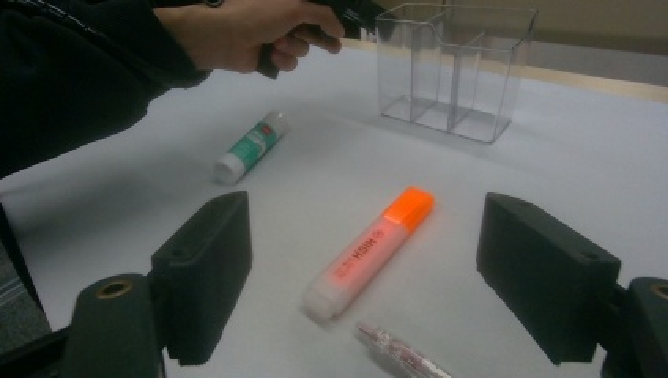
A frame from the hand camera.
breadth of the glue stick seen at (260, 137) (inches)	1.0
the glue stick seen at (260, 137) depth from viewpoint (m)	0.332
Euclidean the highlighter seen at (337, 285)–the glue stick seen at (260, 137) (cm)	18.5
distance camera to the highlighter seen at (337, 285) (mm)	199
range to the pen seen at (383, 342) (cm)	18.1
